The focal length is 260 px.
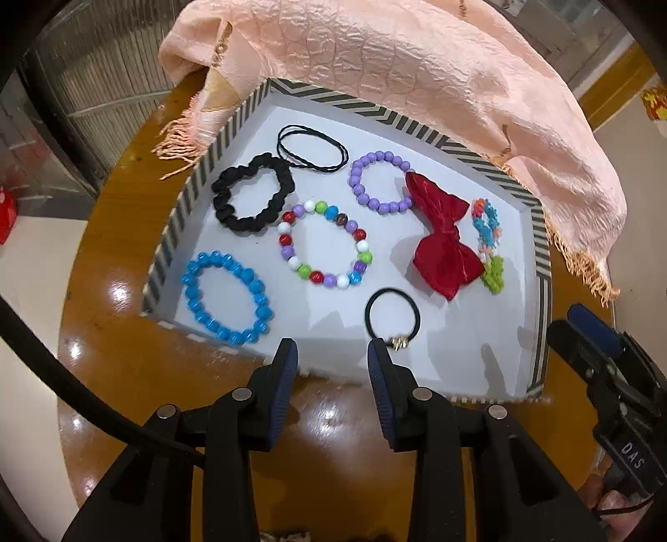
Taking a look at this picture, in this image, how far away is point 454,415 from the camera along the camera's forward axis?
64mm

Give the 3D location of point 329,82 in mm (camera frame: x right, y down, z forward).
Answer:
(-5, -205, 210)

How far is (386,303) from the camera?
0.188 m

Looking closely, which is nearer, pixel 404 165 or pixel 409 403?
pixel 409 403

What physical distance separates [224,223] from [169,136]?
0.135 meters

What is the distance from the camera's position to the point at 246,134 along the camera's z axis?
18.7cm

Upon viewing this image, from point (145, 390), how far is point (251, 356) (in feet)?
0.333

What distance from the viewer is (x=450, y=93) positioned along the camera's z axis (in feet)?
0.624

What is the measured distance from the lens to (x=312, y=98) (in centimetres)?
19.7

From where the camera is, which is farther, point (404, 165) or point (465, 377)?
point (404, 165)

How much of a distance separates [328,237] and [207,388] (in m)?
0.142

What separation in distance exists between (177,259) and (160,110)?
215 millimetres

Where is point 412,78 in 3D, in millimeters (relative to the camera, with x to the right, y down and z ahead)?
(77, -198, 186)

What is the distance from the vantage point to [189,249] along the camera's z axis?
0.161 m

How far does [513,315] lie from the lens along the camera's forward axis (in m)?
0.215

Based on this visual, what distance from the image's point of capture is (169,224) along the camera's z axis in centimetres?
13.3

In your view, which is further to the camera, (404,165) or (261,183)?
(404,165)

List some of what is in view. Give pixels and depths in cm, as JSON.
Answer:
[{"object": "peach shawl", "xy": [438, 71], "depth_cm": 16.9}, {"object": "striped tray", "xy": [540, 259], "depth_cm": 21.3}, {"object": "gold charm", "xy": [400, 342], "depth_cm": 18.2}]
